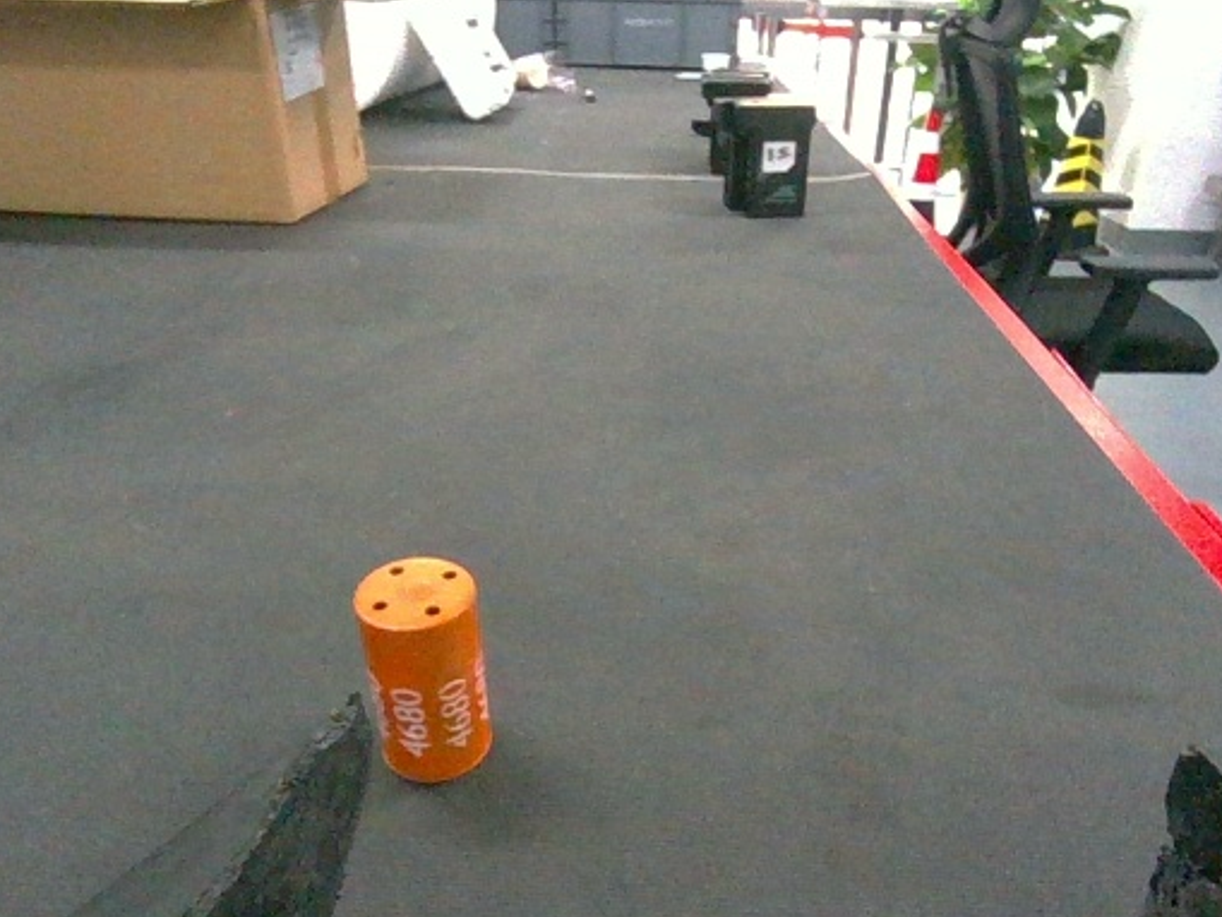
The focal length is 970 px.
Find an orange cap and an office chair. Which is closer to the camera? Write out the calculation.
Orange cap: at (421, 668), depth: about 35.6 cm
Office chair: at (995, 140), depth: about 183.9 cm
Comparison: 35.6 < 183.9
Closer: orange cap
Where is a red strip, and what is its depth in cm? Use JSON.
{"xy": [1201, 548], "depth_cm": 56.1}
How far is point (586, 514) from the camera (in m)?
0.58
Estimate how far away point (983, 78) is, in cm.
184.4
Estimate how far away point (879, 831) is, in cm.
37.4
